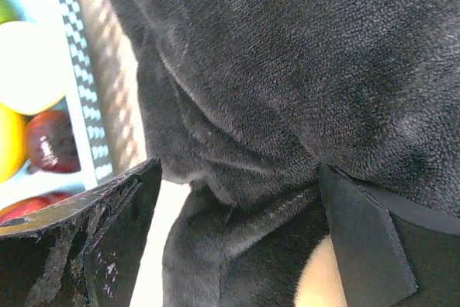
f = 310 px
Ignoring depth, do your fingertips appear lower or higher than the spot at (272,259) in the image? higher
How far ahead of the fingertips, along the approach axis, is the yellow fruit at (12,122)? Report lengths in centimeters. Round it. approx. 6cm
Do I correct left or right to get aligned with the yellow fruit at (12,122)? left
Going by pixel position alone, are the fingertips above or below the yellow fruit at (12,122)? below
